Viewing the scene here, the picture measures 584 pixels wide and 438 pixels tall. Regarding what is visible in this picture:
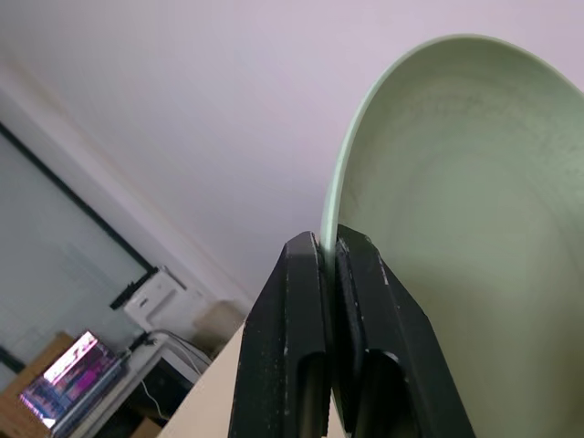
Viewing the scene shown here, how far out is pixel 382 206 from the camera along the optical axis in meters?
0.122

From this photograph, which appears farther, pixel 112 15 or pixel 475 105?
pixel 112 15

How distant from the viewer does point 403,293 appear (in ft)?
0.225

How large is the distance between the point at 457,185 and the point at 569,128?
2.82 inches

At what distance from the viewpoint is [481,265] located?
0.470ft

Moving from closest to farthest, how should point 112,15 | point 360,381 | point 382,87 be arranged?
point 360,381 → point 382,87 → point 112,15

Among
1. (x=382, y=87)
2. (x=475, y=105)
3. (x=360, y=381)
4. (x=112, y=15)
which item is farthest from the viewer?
(x=112, y=15)

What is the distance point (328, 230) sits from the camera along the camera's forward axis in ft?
0.275

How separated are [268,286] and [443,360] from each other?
3.4 centimetres

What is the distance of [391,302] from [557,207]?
0.508ft

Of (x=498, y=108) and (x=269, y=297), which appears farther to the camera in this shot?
(x=498, y=108)

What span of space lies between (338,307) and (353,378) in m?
0.014

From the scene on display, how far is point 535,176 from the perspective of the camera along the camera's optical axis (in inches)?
6.73

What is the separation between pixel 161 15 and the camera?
2.733ft

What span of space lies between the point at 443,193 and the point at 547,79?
0.076m

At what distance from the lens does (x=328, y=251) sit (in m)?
0.082

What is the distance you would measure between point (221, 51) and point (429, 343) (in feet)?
2.880

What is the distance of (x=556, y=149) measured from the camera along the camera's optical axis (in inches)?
6.74

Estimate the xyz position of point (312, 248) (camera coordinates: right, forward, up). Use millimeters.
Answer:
(5, 78, -7)

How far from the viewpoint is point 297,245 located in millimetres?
79

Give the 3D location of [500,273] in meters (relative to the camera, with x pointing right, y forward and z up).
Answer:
(0.088, 0.147, -0.023)

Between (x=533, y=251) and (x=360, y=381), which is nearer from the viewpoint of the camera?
(x=360, y=381)

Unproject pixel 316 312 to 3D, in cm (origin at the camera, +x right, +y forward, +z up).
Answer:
(0.5, 6.4, -1.7)
